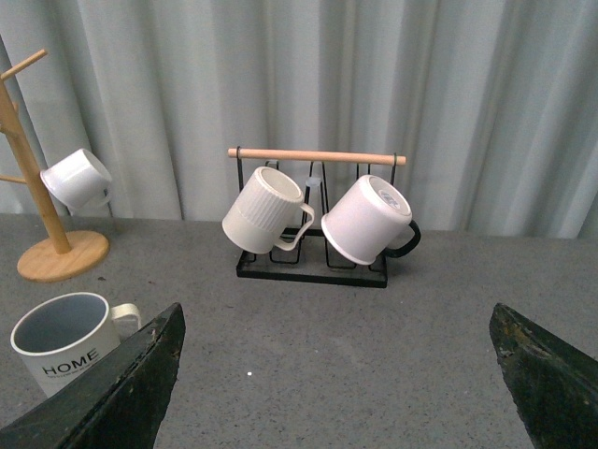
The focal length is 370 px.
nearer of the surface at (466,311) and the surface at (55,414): the surface at (55,414)
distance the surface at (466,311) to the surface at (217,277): 35.7 cm
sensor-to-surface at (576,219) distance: 64.2 cm
